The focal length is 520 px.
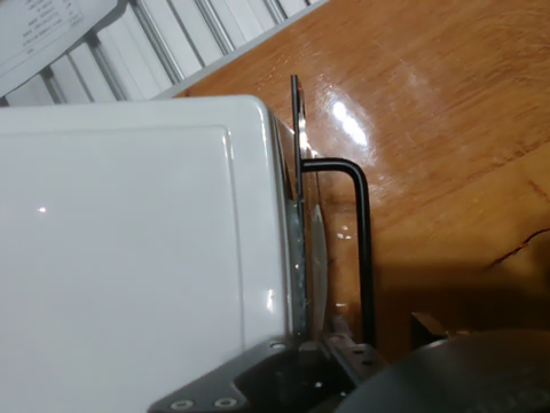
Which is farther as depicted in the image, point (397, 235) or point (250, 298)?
point (397, 235)

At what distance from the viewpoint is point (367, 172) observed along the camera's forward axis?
0.378 metres

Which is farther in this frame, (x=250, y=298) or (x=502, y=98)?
(x=502, y=98)

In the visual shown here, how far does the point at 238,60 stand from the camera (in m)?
0.391

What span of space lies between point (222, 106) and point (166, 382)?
10.2cm

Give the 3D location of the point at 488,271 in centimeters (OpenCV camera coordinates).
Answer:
(15.2, 4.6, 36.6)

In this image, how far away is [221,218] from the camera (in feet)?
0.612

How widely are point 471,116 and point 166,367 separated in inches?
11.02

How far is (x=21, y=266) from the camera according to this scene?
19.7cm

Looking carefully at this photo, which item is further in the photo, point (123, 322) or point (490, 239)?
point (490, 239)

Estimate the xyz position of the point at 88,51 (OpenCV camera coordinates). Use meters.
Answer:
(-0.145, -0.121, 0.411)

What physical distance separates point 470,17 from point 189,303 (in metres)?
0.297

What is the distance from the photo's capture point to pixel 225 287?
0.187 meters

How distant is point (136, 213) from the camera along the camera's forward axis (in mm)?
191

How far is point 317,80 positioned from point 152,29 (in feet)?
0.442

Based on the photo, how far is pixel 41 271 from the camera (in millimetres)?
196

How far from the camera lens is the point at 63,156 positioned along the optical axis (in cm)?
19.5

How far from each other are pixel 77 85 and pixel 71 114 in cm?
23.9

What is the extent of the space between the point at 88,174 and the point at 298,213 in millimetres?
80

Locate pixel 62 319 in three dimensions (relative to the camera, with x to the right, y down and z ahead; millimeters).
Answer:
(-79, 42, 195)

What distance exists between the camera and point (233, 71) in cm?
39.2
